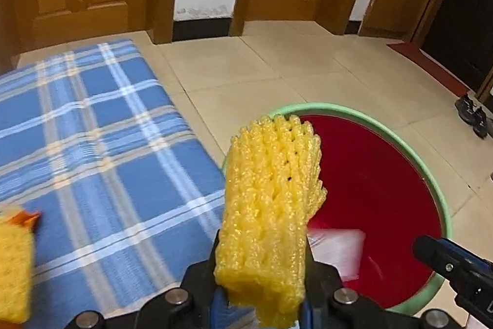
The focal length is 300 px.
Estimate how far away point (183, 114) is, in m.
1.119
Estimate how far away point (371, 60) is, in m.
1.920
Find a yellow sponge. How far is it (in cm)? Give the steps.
Pixel: (275, 190)
Endpoints: (223, 214), (306, 224)
Apparent span = √((306 − 223)² + (224 − 214)²) = 84 px
Actual span ≈ 2.8 cm
Depth = focal length × actual span ÷ apparent span = 300 × 2.8 ÷ 84 = 10.0 cm
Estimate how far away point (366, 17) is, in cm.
213.5
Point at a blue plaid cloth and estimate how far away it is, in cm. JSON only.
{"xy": [79, 137], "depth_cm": 22.0}
